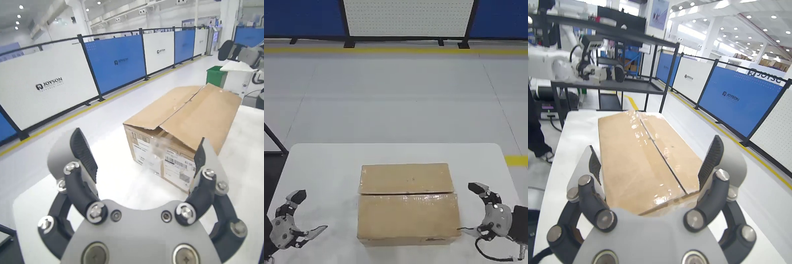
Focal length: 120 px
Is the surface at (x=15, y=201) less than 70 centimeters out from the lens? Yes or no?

Yes.

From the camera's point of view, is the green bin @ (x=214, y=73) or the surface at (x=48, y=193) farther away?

The green bin @ (x=214, y=73).

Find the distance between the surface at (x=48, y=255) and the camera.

About 26.2 centimeters.

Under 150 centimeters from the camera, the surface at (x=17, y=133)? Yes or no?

No.

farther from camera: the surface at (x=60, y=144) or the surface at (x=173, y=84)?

The surface at (x=173, y=84).

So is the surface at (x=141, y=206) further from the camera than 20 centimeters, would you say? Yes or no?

Yes.

